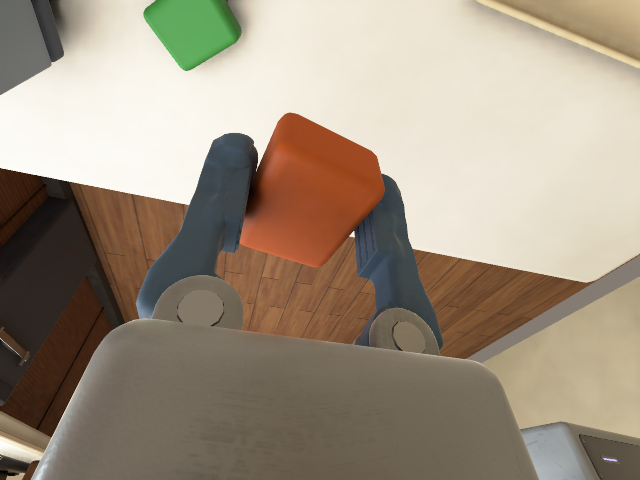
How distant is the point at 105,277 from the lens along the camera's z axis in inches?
78.72

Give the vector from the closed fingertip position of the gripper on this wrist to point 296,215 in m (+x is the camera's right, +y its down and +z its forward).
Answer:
(-0.003, 0.016, -0.017)

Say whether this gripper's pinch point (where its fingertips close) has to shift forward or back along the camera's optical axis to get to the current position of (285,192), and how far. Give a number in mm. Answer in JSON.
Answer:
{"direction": "back", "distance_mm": 25}

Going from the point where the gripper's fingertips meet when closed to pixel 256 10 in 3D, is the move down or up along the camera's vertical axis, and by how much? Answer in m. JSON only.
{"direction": "up", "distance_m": 0.133}

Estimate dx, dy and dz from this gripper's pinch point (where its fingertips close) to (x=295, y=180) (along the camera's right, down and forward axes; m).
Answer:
(-0.003, 0.006, -0.028)

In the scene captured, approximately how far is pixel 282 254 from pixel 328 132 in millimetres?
49

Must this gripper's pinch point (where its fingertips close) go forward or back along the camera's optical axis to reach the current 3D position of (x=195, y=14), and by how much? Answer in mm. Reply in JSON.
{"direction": "forward", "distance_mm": 68}

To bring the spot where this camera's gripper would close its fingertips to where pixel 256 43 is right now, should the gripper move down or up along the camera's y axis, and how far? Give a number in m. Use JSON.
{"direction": "up", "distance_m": 0.120}

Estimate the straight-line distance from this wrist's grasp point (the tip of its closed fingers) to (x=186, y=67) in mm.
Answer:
161

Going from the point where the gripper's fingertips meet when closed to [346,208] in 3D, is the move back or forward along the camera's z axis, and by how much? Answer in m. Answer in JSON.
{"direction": "back", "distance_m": 0.019}

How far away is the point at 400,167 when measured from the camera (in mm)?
300

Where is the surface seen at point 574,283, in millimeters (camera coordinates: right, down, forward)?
(1811, 310, 2128)

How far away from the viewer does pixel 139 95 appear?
24.6 centimetres

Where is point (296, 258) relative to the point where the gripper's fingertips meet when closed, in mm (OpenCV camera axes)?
(-5, 32, 0)

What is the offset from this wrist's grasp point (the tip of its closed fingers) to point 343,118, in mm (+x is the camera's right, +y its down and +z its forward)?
(25, -82, 141)

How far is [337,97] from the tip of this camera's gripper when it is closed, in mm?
160

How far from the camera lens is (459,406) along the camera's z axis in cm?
5.1

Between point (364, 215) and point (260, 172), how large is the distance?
0.038 m

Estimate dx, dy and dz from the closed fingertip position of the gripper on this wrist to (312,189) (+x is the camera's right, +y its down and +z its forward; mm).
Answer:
(3, 8, -26)

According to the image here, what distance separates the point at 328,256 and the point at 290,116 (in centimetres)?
5.4
